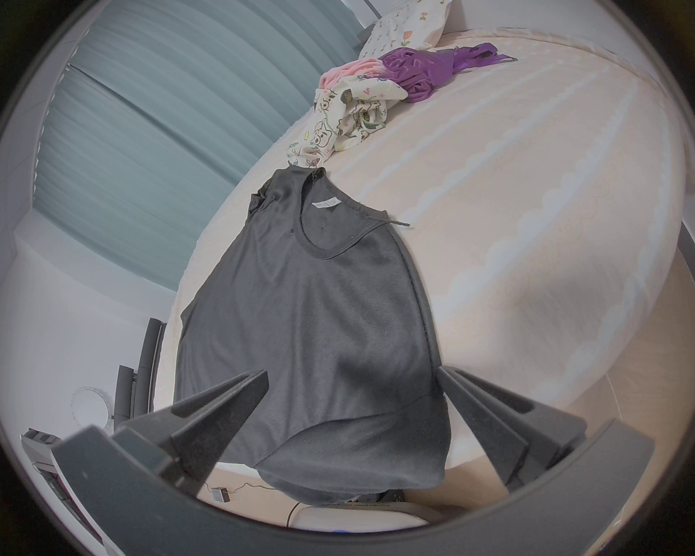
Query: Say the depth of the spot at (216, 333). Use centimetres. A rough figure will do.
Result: 28 cm
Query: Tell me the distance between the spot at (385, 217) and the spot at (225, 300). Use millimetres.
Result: 311 mm
